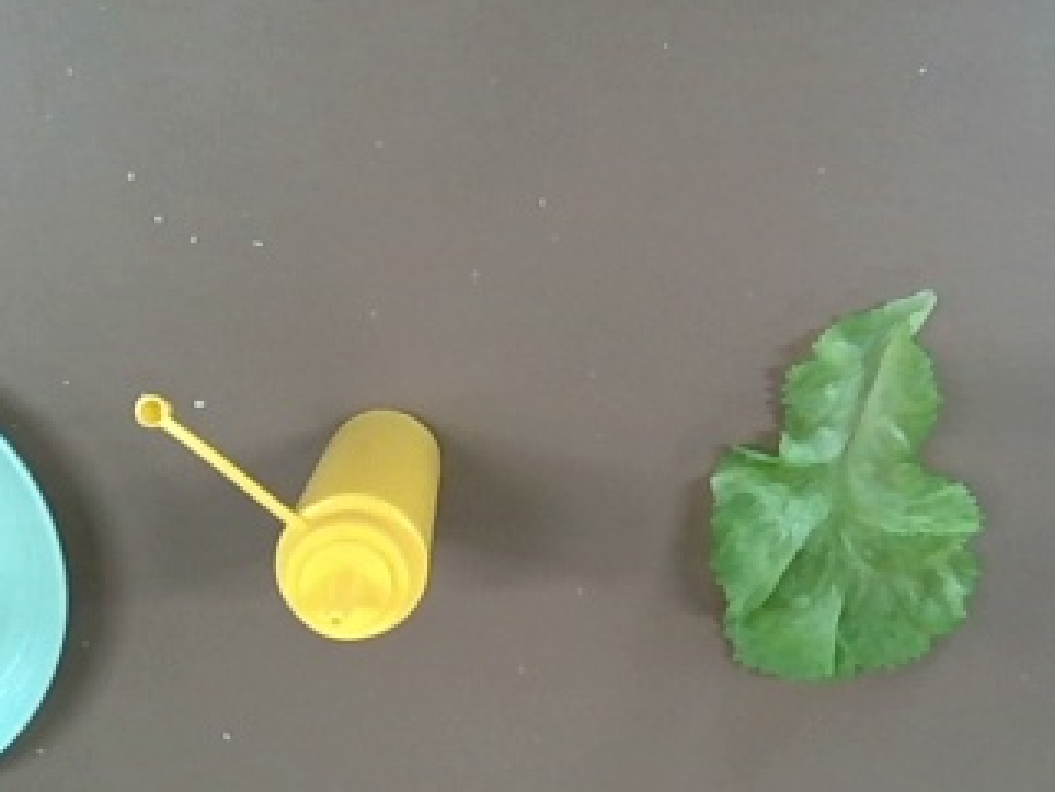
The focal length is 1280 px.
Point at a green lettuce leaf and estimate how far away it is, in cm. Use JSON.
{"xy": [846, 566], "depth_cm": 53.3}
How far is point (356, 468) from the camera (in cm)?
43.2
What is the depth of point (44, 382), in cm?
52.4
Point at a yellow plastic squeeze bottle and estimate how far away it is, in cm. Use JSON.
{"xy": [356, 547], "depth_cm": 38.1}
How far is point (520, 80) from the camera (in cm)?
50.4
